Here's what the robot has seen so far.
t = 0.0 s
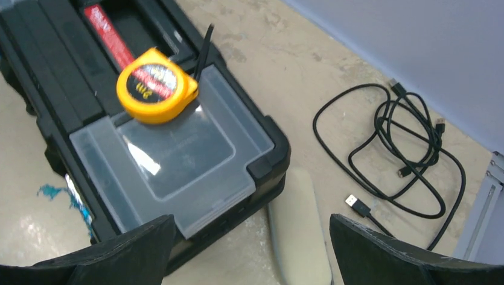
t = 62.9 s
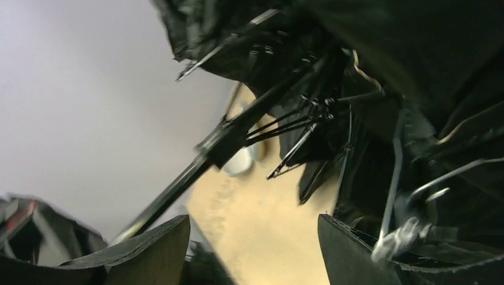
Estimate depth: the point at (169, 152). 814 millimetres
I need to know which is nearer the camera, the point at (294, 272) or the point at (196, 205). the point at (294, 272)
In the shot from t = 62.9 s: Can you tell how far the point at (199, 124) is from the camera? 838 millimetres
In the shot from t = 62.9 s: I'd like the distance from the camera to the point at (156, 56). 720 millimetres
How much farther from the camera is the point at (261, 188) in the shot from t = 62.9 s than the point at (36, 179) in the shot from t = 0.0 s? 204 millimetres
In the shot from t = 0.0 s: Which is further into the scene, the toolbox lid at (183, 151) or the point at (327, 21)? the point at (327, 21)
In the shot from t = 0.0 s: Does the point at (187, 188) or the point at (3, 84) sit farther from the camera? the point at (3, 84)
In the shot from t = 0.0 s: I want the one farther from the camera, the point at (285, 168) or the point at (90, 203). the point at (285, 168)
